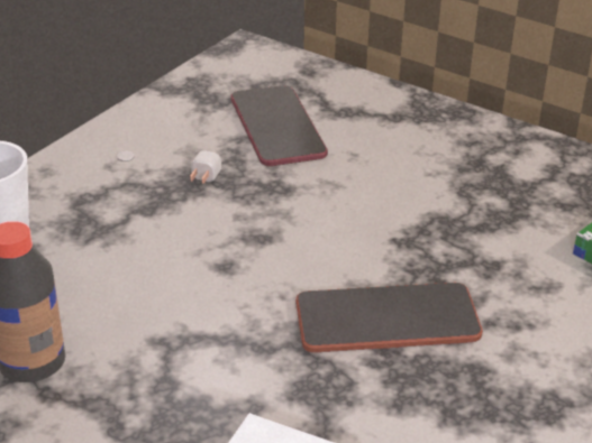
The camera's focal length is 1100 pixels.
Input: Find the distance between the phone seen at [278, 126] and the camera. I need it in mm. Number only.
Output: 1227
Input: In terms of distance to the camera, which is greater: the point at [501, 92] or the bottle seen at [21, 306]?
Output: point at [501, 92]
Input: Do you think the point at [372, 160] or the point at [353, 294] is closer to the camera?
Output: point at [353, 294]
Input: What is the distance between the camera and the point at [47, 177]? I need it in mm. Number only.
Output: 1152
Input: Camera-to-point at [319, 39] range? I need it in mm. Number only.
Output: 1593
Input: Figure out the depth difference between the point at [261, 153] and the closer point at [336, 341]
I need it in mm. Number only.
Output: 240
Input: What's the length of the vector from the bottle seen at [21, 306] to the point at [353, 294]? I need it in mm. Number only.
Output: 293
